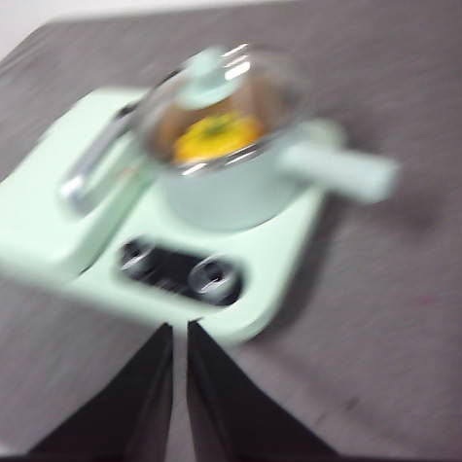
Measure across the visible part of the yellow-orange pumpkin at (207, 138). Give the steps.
True size ≈ 8.5 cm
Edge pixels: (175, 147), (258, 124)
Size in pixels = √((258 - 175)² + (147 - 124)²) = 86 px
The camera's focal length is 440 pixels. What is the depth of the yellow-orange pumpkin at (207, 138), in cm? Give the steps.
Distance from the camera = focal length × true size / size in pixels = 440 × 8.5 / 86 = 43.5 cm
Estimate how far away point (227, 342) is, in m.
0.403
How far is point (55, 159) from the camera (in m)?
0.520
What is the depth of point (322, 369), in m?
0.364
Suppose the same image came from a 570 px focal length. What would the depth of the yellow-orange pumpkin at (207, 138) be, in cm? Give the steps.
Distance from the camera = focal length × true size / size in pixels = 570 × 8.5 / 86 = 56.3 cm
